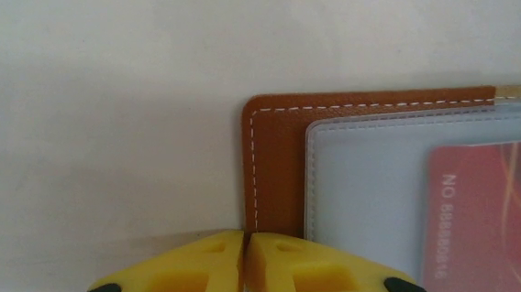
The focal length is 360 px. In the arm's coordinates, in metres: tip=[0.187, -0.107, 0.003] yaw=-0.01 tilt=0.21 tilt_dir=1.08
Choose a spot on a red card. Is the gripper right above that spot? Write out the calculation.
Red card: at (482, 264)
Going straight down, the gripper lands at: (253, 243)
Gap right in the picture ≈ 0.054 m
Gap up in the picture ≈ -0.002 m
Picture right, in the arm's axes = (cos(yaw), sin(yaw)) = (cos(-0.01), sin(-0.01)) = (1.000, -0.010)
Picture up, in the arm's axes = (-sin(yaw), cos(yaw)) = (0.010, 1.000)
Move = gap right × picture right + gap up × picture up = 0.054 × (1.000, -0.010) + (-0.002) × (0.010, 1.000) = (0.054, -0.003) m
Goal = tip + move = (0.187, -0.107) + (0.054, -0.003) = (0.241, -0.110) m
Distance to move = √(0.054² + (-0.003)²) = 0.054 m
Lined up (within 0.02 m)? 0.054 ≥ 0.02, so no
